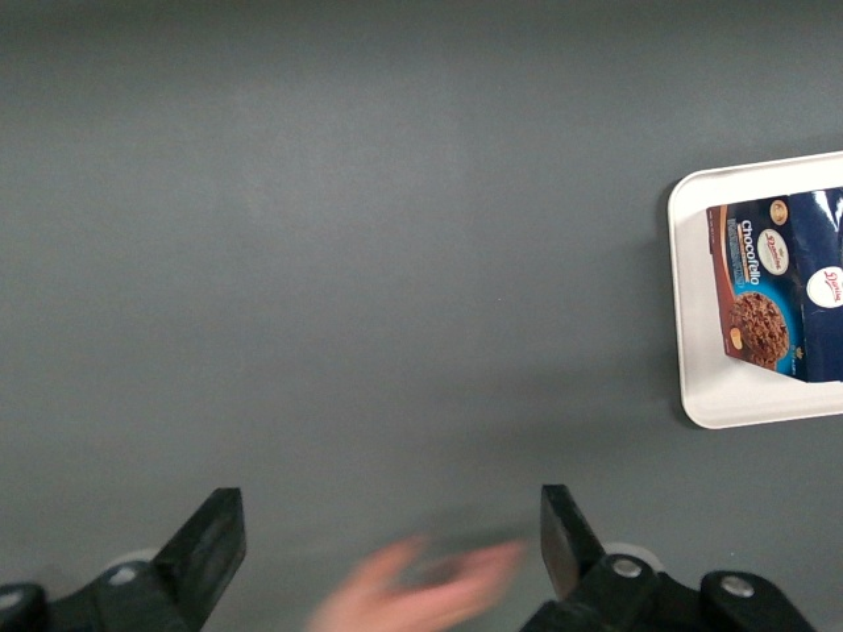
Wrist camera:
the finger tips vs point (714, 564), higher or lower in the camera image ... higher
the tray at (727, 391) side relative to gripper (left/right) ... right
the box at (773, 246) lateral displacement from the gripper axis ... 0.265 meters to the right
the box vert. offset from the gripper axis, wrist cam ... 0.072 meters up
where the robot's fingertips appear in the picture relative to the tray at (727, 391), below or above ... below
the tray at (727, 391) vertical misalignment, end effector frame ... 0.068 meters down
